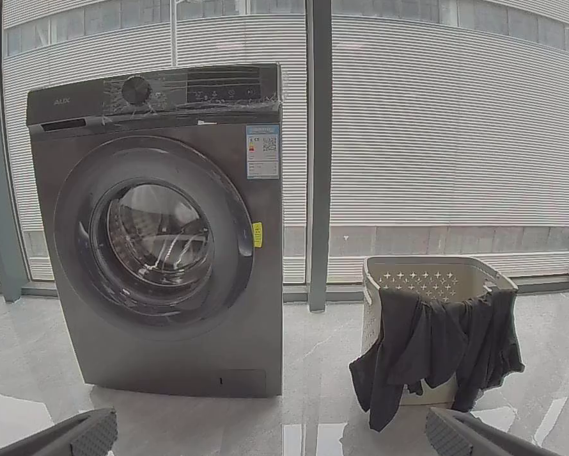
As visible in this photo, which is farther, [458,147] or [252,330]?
[458,147]

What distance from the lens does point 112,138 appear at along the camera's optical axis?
0.648 metres

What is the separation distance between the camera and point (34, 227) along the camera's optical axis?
1.367 metres

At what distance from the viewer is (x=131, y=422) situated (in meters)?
0.734

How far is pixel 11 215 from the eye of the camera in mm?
1311

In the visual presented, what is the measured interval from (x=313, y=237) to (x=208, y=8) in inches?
39.11

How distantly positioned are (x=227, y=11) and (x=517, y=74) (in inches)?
49.84

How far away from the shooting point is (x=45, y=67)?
1.176m

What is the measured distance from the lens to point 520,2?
3.766ft

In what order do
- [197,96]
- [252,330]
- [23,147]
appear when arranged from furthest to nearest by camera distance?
[23,147] > [252,330] > [197,96]

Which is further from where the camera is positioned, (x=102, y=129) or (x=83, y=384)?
(x=83, y=384)

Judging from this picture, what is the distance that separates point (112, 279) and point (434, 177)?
1.277 m

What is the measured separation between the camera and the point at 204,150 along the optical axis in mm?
664

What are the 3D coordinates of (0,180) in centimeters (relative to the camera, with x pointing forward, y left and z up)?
(123.9, 132.0, 24.1)

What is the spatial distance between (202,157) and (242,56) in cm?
74.9

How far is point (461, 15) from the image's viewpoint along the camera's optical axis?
117.7 cm

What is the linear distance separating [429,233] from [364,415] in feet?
2.965

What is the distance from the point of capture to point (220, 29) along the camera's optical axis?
117.6cm

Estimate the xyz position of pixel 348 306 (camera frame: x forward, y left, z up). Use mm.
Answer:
(1391, -277, -333)

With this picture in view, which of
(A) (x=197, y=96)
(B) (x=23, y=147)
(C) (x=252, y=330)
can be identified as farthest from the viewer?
(B) (x=23, y=147)

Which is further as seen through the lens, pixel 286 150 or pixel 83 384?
pixel 286 150

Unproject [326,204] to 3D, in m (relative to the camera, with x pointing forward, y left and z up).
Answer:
(1.228, -0.155, 0.087)

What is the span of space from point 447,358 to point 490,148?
1056 millimetres
